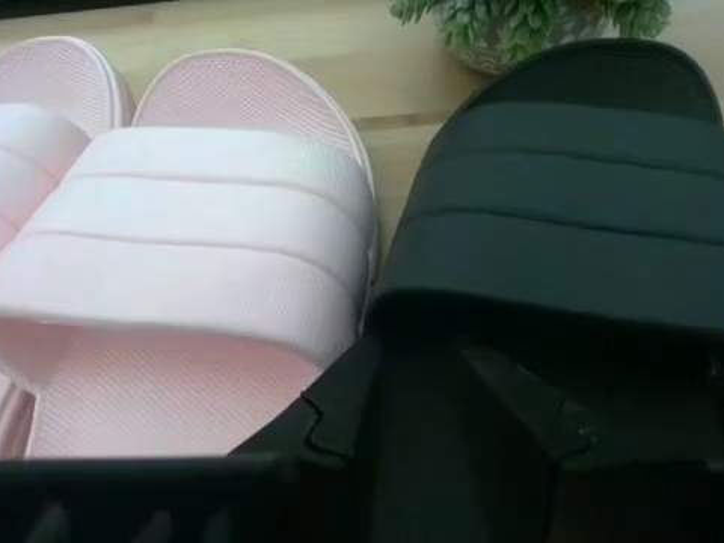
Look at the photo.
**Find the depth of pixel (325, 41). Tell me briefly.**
The camera is separated from pixel (325, 41) by 28.5 centimeters.

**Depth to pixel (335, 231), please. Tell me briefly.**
The distance from the camera to pixel (335, 231) is 12.8 centimeters.

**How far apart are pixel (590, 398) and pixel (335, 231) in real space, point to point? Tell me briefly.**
Taking depth into account, pixel (590, 398) and pixel (335, 231) are 7.3 centimeters apart.

